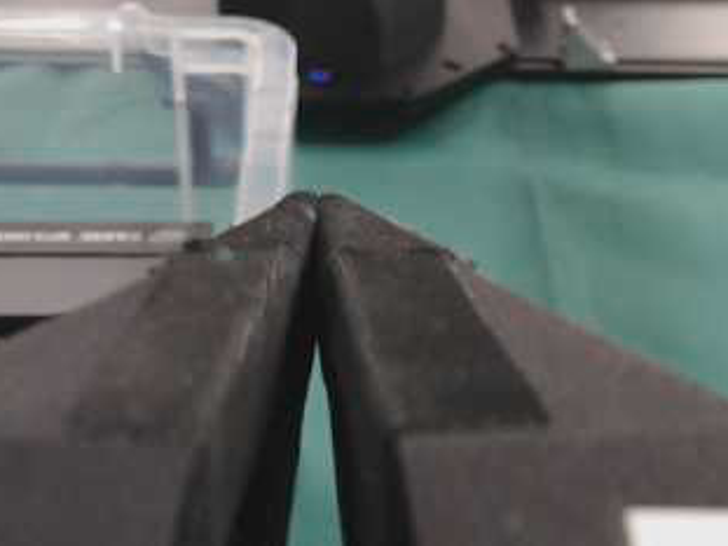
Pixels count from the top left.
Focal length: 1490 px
Estimate depth: point (600, 235). Report lengths in inches. No need to be exact. Leave out the unit.
25

Tell me: point (546, 479) or point (705, 265), which is nearer the camera?
point (546, 479)

State how much farther from the camera point (605, 90) is than point (179, 303). Report lengths in inches. No need to be exact. Leave out the unit.
23

Which is nearest the camera out of point (661, 62) and point (382, 378)?
point (382, 378)

How far apart, point to point, are point (179, 303) and point (382, 378), in inches? No need to be exact. Leave out the unit.
1

